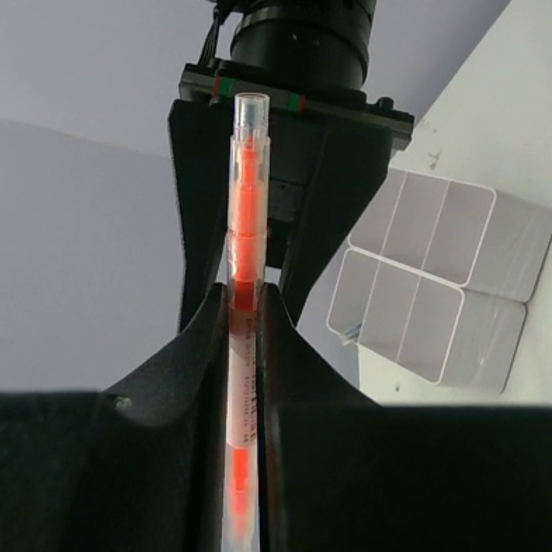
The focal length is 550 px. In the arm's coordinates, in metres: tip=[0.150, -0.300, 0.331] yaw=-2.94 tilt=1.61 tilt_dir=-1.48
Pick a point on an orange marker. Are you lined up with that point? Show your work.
Orange marker: at (250, 148)
Where the gripper would land if lowered straight down: right of the image
Offset right in the image ≈ 0.045 m, ignoring height (the point only appears left of the landing spot because of the viewpoint)
Offset up in the image ≈ 0.013 m
Image right, in the arm's axes = (cos(yaw), sin(yaw)) = (cos(-2.94), sin(-2.94)) = (-0.980, -0.200)
Image up, in the arm's axes = (-sin(yaw), cos(yaw)) = (0.200, -0.980)
Move = offset right × image right + offset up × image up = 0.045 × (-0.980, -0.200) + 0.013 × (0.200, -0.980) = (-0.042, -0.022) m
Goal = tip + move = (0.150, -0.300) + (-0.042, -0.022) = (0.108, -0.322) m
Length of the move = √((-0.042)² + (-0.022)²) = 0.047 m
Lined up (within 0.02 m)? 0.047 ≥ 0.02, so no
